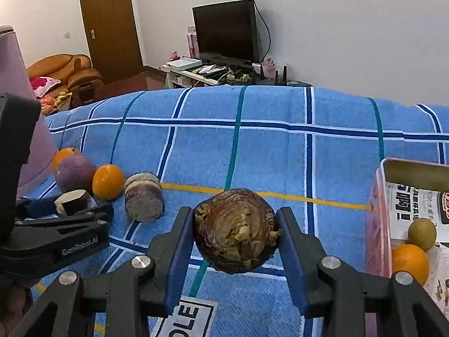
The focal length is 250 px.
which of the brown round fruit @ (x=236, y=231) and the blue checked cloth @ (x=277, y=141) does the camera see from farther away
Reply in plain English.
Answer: In this photo, of the brown round fruit @ (x=236, y=231) and the blue checked cloth @ (x=277, y=141), the more distant one is the blue checked cloth.
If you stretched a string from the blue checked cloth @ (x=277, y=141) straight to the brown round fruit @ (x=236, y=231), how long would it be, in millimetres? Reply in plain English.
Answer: The segment joining the blue checked cloth @ (x=277, y=141) and the brown round fruit @ (x=236, y=231) has a length of 173mm.
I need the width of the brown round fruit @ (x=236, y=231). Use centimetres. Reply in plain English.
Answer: Measured across, the brown round fruit @ (x=236, y=231) comes to 3.8cm.
